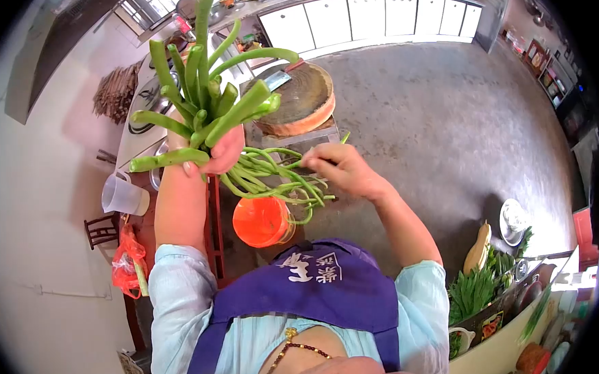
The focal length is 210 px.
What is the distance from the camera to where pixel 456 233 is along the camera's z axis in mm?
1121

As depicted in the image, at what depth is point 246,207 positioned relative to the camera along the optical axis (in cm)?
118.1

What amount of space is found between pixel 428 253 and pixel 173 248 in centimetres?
42.1

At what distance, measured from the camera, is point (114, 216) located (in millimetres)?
1491

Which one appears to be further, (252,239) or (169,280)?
(252,239)

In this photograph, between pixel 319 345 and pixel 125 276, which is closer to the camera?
pixel 319 345

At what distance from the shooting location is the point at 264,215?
4.101ft

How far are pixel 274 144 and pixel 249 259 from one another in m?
0.937

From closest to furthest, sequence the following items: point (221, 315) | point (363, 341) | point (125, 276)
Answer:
point (363, 341) < point (221, 315) < point (125, 276)

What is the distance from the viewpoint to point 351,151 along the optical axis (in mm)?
311

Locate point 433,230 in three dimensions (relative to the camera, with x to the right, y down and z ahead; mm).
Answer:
(894, 272, 1167)

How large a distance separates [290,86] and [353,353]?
35.55 inches

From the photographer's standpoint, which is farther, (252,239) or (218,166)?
(252,239)

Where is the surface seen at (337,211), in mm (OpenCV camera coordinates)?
(259, 166, 1397)

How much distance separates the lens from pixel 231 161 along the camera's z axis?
0.628 ft

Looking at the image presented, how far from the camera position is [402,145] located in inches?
56.50

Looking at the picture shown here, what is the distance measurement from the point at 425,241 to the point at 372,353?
21.4cm

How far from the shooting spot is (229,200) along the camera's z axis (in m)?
1.708

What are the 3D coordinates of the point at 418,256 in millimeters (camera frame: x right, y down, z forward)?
(213, 119, 313)

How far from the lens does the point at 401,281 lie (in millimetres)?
319

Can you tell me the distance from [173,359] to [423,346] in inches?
10.67

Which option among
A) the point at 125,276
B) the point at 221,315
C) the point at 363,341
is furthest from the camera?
the point at 125,276

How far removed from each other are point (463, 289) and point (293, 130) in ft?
4.025
